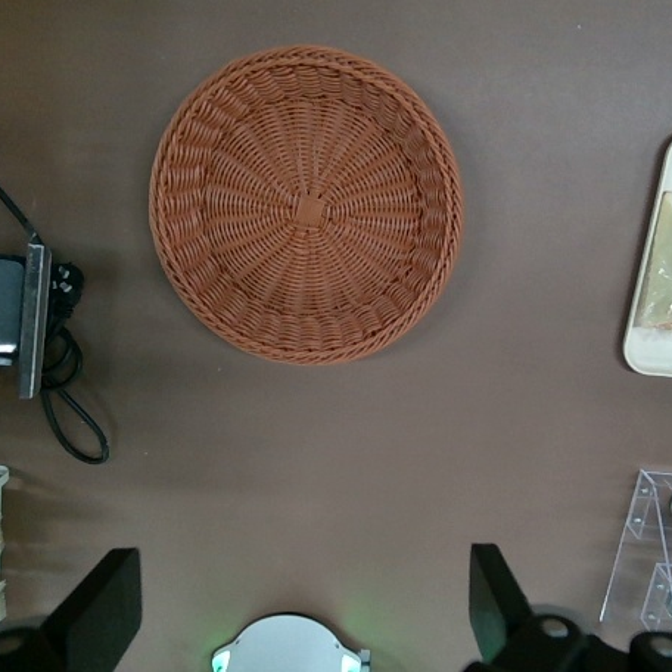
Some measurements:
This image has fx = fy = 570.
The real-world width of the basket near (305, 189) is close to 0.290 m.
